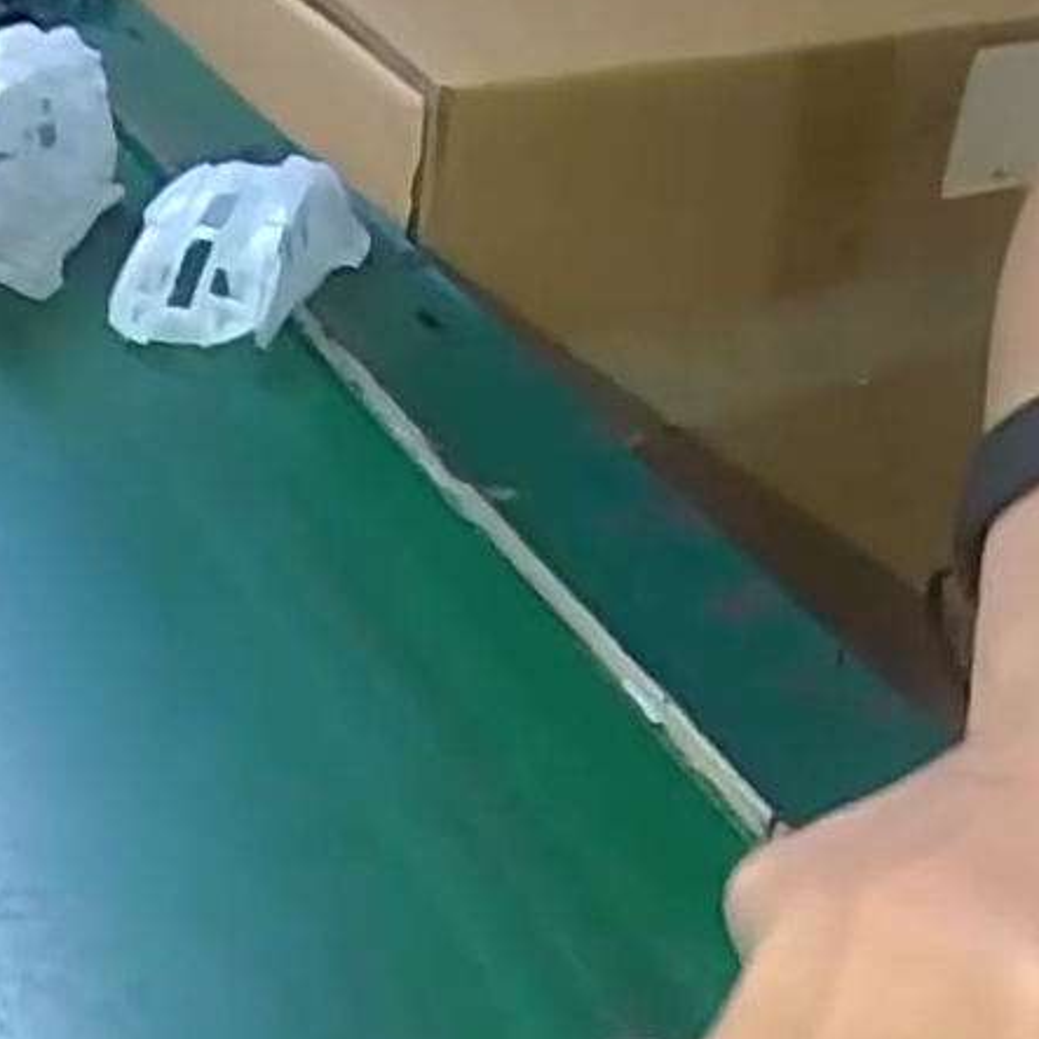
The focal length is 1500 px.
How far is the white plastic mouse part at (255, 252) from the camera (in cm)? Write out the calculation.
Edge pixels: (128, 254), (369, 254)
Real size: about 7.9 cm
Size in pixels = 369 - 128 = 241 px
Distance from the camera = focal length * real size / size in pixels = 1500 * 7.9 / 241 = 49.2 cm
